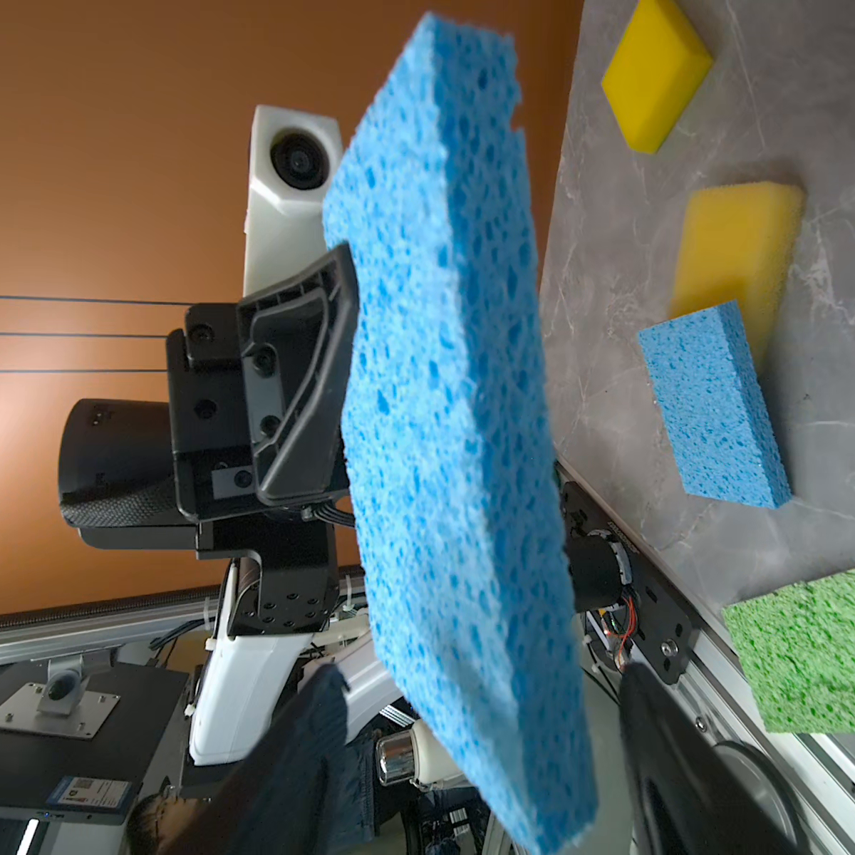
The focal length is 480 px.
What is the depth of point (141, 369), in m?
0.542
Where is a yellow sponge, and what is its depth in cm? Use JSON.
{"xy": [660, 63], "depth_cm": 35.4}
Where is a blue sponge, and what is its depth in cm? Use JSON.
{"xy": [698, 358], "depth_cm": 30.6}
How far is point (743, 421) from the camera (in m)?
0.290
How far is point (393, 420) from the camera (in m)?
0.104
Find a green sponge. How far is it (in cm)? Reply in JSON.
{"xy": [846, 654], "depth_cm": 25.4}
